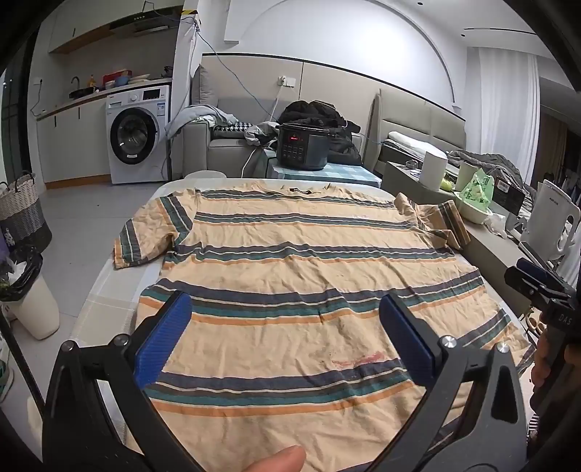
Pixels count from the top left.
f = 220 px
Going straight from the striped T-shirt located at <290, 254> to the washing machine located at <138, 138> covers 82 inches.
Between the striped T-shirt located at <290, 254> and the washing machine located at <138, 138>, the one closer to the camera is the striped T-shirt.
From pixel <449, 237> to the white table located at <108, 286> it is 26 inches.
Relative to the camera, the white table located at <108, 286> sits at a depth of 10 inches.
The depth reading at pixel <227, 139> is 68 inches.
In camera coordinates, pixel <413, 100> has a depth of 99 inches.
